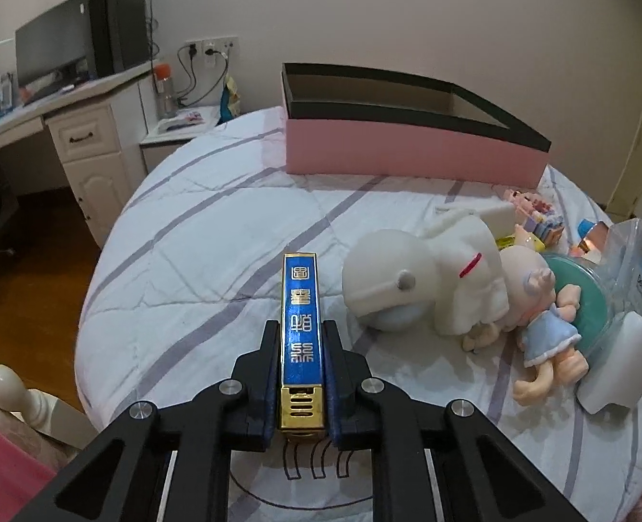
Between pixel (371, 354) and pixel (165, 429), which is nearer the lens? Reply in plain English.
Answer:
It looks like pixel (165, 429) is nearer.
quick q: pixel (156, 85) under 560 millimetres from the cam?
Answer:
no
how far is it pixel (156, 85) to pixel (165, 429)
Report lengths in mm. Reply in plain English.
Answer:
Around 1349 millimetres.
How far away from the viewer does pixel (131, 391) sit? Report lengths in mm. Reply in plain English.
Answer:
91 millimetres or so.
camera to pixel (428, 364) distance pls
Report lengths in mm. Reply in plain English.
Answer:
That's 114 millimetres.
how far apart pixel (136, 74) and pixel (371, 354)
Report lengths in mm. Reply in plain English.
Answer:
It comes to 1207 millimetres.
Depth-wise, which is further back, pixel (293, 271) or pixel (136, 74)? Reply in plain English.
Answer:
Pixel (136, 74) is the farther one.
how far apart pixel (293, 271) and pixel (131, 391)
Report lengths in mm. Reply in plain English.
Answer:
Around 87 millimetres.
